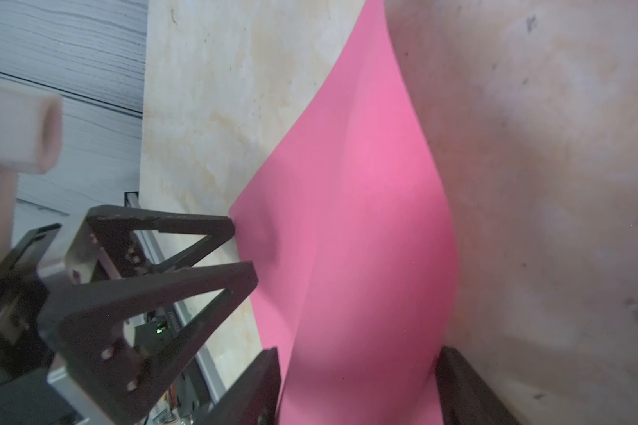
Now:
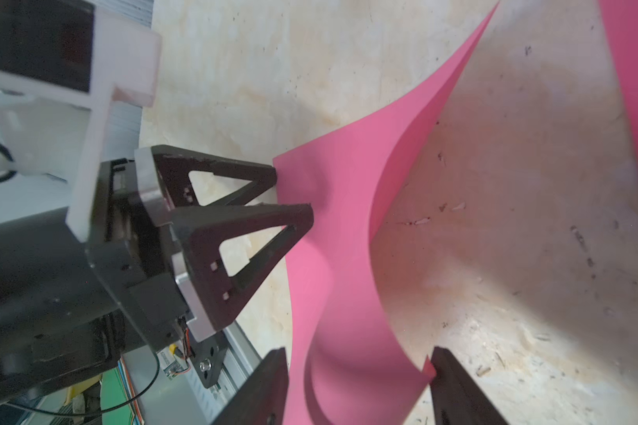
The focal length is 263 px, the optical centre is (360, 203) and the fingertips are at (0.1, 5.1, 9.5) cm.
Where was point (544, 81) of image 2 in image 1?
[561, 66]
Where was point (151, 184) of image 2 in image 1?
[56, 256]
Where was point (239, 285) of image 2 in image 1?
[158, 366]
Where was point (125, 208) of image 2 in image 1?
[17, 287]
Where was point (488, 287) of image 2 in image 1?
[497, 384]
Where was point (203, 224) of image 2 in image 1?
[81, 309]
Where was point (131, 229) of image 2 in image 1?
[14, 315]
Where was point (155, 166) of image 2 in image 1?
[82, 231]
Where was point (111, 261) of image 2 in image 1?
out of view
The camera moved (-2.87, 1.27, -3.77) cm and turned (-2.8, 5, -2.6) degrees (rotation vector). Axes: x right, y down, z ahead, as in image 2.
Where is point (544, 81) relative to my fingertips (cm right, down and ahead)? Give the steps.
Match in image 1: (561, 66)
Lens distortion: small, but non-square pixels can throw off triangulation
Depth ≈ 11.2 cm
Right of the camera ≈ 7.9 cm
Down from the camera ≈ -4.9 cm
Offset = (right, down, depth) - fingertips = (7.9, -4.9, 11.2) - (0.1, 5.1, 9.5) = (7.8, -10.0, 1.7) cm
Between the fingers? no
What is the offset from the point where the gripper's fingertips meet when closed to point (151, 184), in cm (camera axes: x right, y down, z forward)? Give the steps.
Match in image 1: (56, 256)
Lens distortion: small
Corrected for the turn = (56, 256) rotated by (2.8, -5, 2.6) degrees = (-3, 232)
Parallax in x = -3 - 151 = -154 px
Pixels from centre = -3 - 360 = -363 px
Depth = (focal length * move right - pixels from centre * move ahead) / parallax = (263 * (-2.87) - (-363) * (-3.77)) / (-154) = (-754.81 - 1368.51) / (-154) = -2123.32 / (-154) = 13.8 cm
Right of the camera = (x - centre x) * depth / focal length = (151 - 360) * 13.8 / 263 = -11.0 cm
Down from the camera = (y - centre y) * depth / focal length = (184 - 203) * 13.8 / 263 = -1.0 cm
Offset = (right, down, depth) - fingertips = (-11.0, -1.0, 13.8) - (0.1, 5.1, 9.5) = (-11.1, -6.1, 4.3) cm
Between the fingers? no
